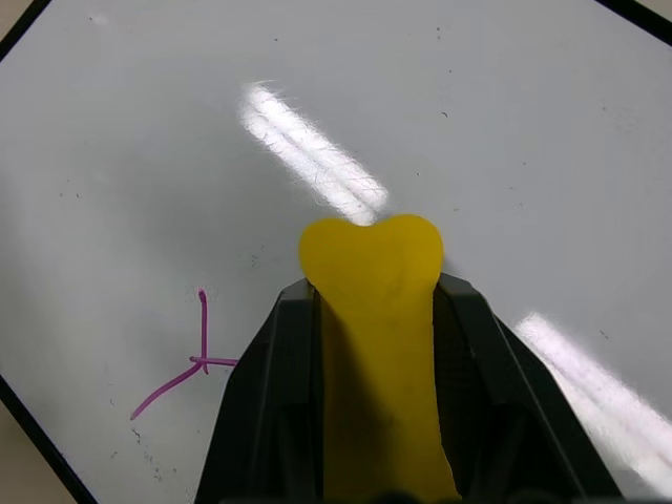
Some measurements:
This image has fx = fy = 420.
From where the camera sits, does the red drawing near (197, 362) lie nearer than the yellow eraser near (372, 315)? Return a boolean.
=> False
Compute the norm of the vector from the red drawing near (197, 362) to the yellow eraser near (372, 315). Use cm. Roughly is fine. Just the number.
=> 7
In terms of distance from the camera, does pixel (445, 278) exceed pixel (54, 432)? Return a boolean.
=> False
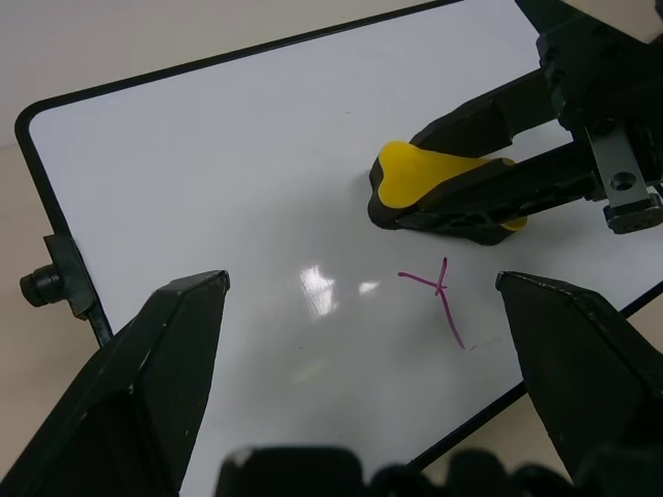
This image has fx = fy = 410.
From where the camera sits, does pixel (636, 106) lie nearer than pixel (92, 96)? Return a boolean.
=> True
Compute the norm of the vector from pixel (306, 288) to pixel (636, 106). Use cm. Roughly is fine. Just the number.
=> 12
In terms of distance from the camera, does pixel (312, 220) exceed pixel (380, 395)? Return a boolean.
=> True
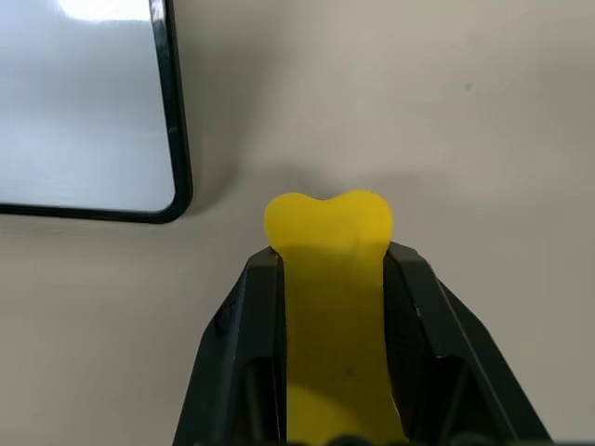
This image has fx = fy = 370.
From where the camera sits, does pixel (361, 133) lie nearer than the yellow eraser near (329, 306)? Return a boolean.
=> False
Compute the norm of the vector from pixel (109, 214) to the yellow eraser near (329, 306). Use cm. Roughly is fine. Just the number.
=> 8
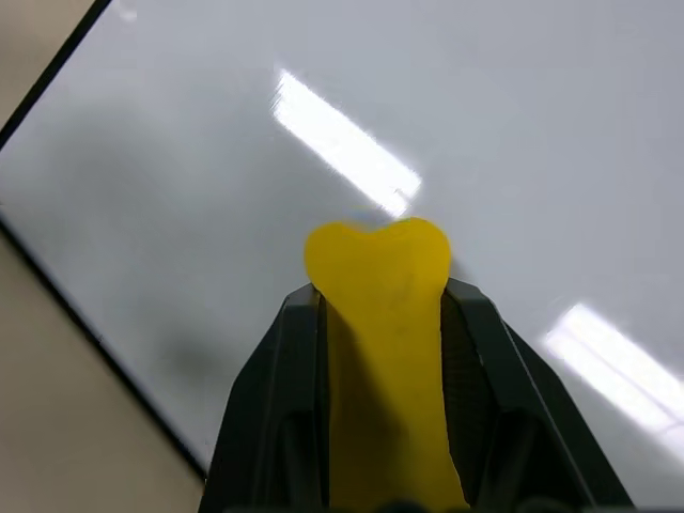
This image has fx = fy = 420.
Compute the norm of the vector from the eraser near (384, 353) to pixel (72, 321). Use cm. Roughly is fine. Just the number.
=> 10
